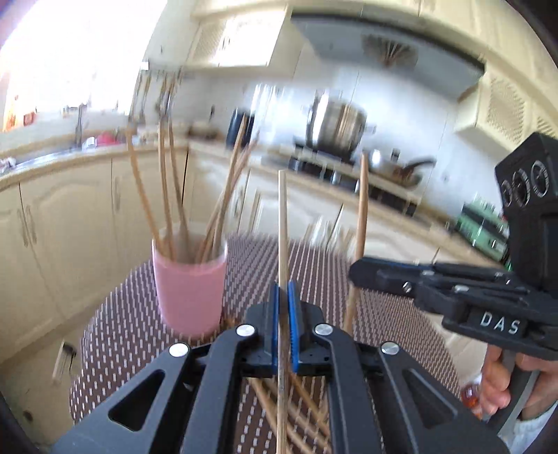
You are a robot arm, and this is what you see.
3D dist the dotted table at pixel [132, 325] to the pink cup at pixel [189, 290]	11.1 centimetres
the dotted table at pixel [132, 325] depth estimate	19.8 centimetres
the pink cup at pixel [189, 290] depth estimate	18.6 centimetres
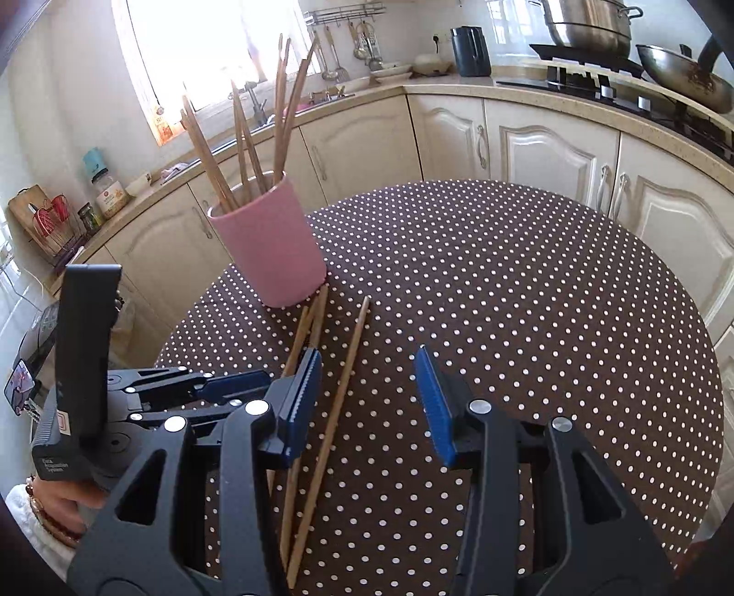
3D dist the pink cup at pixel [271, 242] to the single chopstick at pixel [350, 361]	11.6 centimetres
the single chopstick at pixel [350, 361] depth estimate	20.5 centimetres
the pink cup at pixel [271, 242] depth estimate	22.5 centimetres
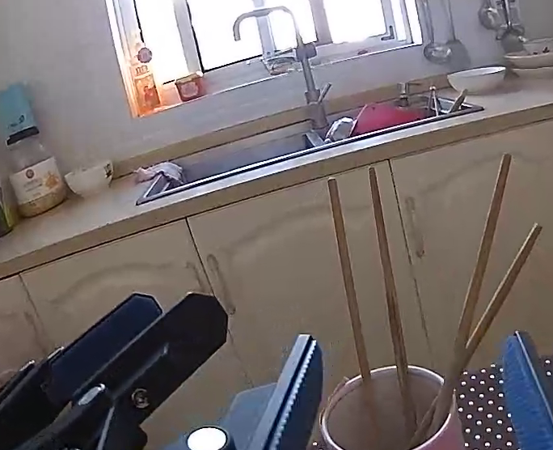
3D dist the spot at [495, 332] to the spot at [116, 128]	125.9 centimetres
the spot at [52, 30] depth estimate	140.0 centimetres
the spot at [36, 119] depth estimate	146.8 centimetres
